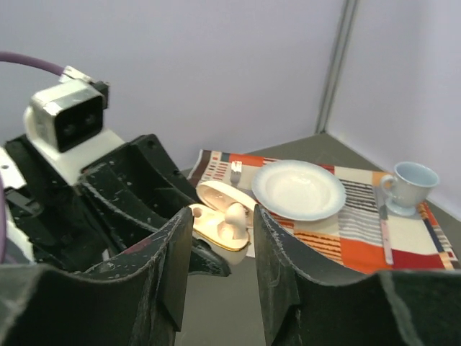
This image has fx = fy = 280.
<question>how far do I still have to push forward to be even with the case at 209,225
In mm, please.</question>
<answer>~20 millimeters</answer>
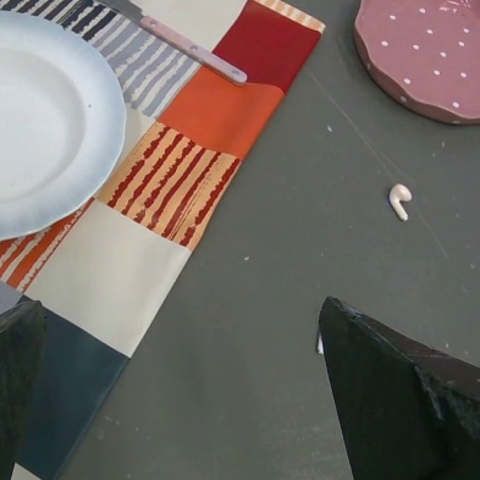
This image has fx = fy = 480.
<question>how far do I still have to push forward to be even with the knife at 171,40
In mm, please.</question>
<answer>~359 millimeters</answer>
